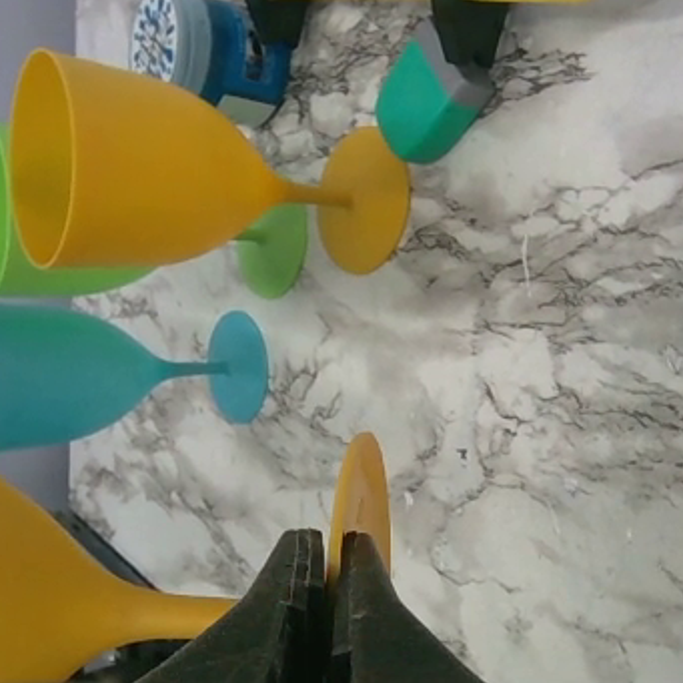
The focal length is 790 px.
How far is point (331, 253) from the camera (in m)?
0.437
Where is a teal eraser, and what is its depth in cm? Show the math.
Location: (431, 101)
Edges: (391, 145), (453, 64)
Apparent size = sqrt((453 - 391)^2 + (145 - 64)^2) = 102 px
Real size ≈ 4.6 cm
Distance = focal length * real size / apparent size = 790 * 4.6 / 102 = 35.6 cm
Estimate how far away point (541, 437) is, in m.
0.340
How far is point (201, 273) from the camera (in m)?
0.551
